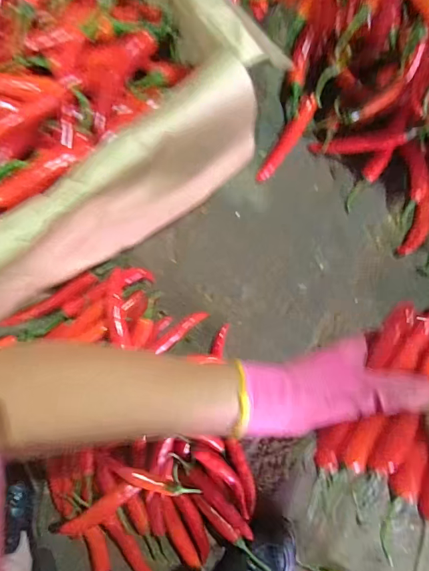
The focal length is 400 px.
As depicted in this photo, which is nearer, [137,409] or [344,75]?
[137,409]

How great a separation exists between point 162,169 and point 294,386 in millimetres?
252

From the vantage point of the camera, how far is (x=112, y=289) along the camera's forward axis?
20.93 inches

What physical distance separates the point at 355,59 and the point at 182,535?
2.320ft

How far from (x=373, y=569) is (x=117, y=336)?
501 mm

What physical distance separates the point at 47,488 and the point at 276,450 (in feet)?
1.092

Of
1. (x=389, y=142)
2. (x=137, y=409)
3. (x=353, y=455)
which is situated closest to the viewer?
(x=137, y=409)

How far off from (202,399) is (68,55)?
34.7cm

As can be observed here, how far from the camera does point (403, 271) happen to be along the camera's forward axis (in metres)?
0.577

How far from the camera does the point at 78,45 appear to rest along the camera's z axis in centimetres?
38.5

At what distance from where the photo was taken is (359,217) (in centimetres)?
57.0

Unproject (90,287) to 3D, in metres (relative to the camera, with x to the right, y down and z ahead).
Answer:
(-0.171, 0.002, 0.551)

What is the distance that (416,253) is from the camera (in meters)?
0.572

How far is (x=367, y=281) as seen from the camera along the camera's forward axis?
1.890 ft

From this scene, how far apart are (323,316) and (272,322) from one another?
2.96 inches

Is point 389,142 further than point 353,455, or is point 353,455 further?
point 389,142

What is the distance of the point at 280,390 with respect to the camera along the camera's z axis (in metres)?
0.287

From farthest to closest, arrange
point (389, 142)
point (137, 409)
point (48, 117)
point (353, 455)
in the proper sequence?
point (389, 142)
point (48, 117)
point (353, 455)
point (137, 409)

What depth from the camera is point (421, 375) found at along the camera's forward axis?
314mm

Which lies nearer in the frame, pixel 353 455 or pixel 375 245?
pixel 353 455

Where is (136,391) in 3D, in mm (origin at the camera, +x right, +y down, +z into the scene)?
(-51, 70, 263)

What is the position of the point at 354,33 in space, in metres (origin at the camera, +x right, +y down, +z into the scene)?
(0.183, -0.330, 0.522)

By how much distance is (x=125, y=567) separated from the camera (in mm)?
568
